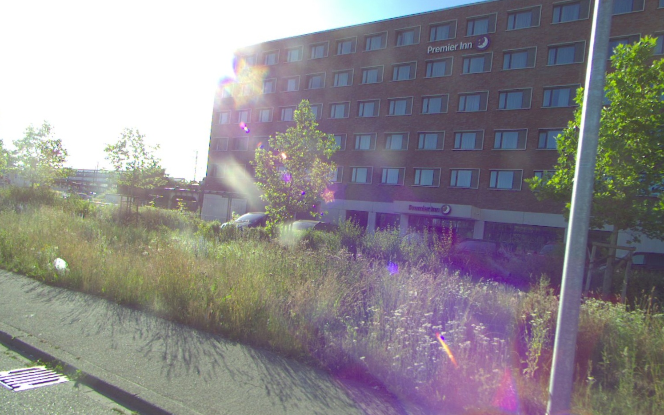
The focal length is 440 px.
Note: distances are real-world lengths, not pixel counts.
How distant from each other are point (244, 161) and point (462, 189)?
25098mm

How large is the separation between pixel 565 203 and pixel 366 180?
100ft

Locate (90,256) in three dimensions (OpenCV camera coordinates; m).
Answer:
(-4.63, 0.92, 8.46)

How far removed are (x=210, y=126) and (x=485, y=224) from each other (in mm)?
33775

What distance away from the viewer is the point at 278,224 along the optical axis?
1775 cm

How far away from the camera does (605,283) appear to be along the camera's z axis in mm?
10662

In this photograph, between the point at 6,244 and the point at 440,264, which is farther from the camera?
the point at 440,264

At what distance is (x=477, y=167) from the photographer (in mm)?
35179

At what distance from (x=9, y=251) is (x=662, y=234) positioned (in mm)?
14574

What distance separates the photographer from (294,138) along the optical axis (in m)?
16.1

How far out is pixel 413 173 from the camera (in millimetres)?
38375

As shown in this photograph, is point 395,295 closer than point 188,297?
Yes

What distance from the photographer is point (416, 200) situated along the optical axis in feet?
124

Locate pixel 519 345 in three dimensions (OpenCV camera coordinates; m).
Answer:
(2.79, 1.97, 6.33)

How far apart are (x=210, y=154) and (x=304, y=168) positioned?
40.7 metres

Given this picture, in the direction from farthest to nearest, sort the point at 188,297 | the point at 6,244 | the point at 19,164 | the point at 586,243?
the point at 19,164 > the point at 6,244 > the point at 188,297 > the point at 586,243

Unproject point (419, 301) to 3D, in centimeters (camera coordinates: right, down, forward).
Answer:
(116, 118, 567)

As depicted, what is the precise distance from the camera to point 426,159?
37.7m

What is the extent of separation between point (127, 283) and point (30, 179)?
24101 mm

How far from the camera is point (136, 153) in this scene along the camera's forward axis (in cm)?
2201

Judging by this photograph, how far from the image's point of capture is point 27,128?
26.3 metres

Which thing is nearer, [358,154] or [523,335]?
[523,335]

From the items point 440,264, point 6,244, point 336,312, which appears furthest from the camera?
point 440,264
